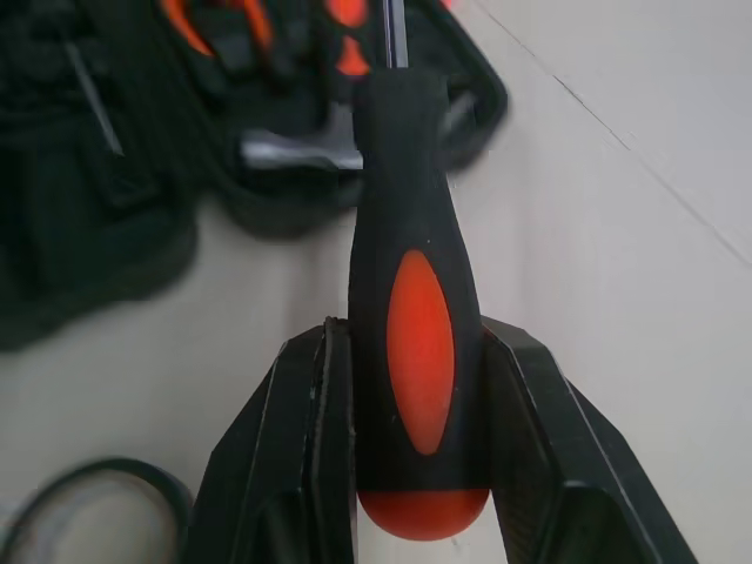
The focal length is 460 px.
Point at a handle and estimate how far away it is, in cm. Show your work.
Pixel: (416, 294)
Opposite edges: (402, 70), (426, 537)
Apparent size = √((426 − 402)² + (537 − 70)²) = 468 px
Actual size ≈ 8.5 cm
Distance from the camera = focal length × actual size ÷ apparent size = 460 × 8.5 ÷ 468 = 8.4 cm
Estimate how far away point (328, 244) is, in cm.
19.7
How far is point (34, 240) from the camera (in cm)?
17.0
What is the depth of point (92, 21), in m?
0.217
